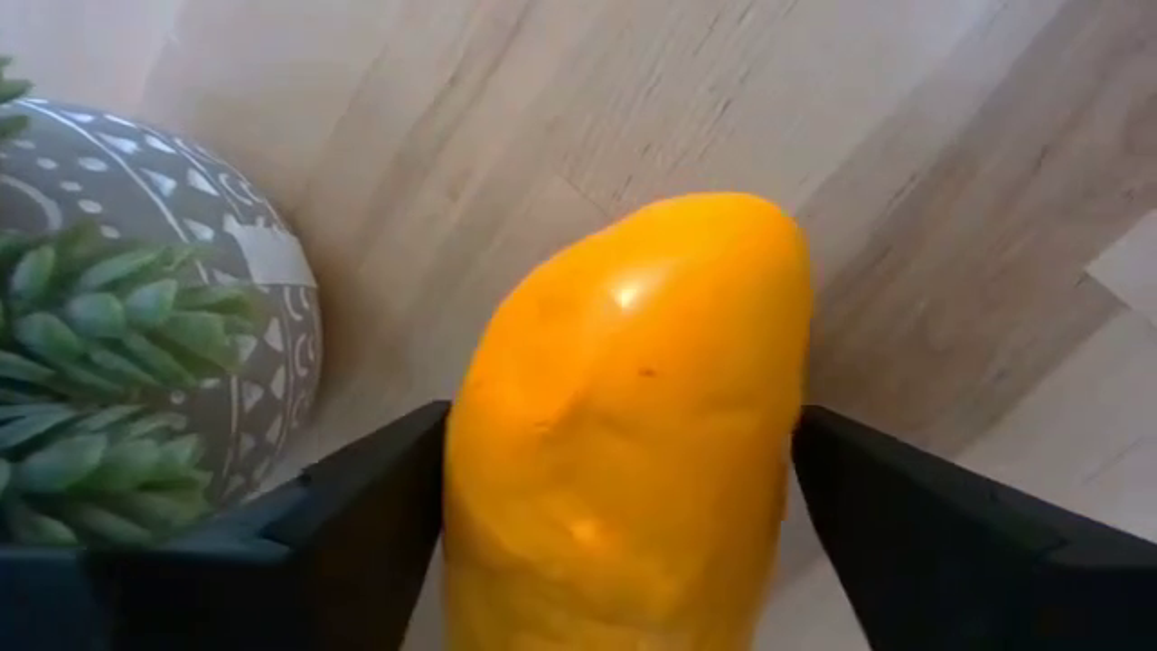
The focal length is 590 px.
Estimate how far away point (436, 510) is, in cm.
9.5
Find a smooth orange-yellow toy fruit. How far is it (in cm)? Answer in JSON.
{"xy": [624, 415], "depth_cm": 7.9}
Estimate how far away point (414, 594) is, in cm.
8.8
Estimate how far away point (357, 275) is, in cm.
13.8
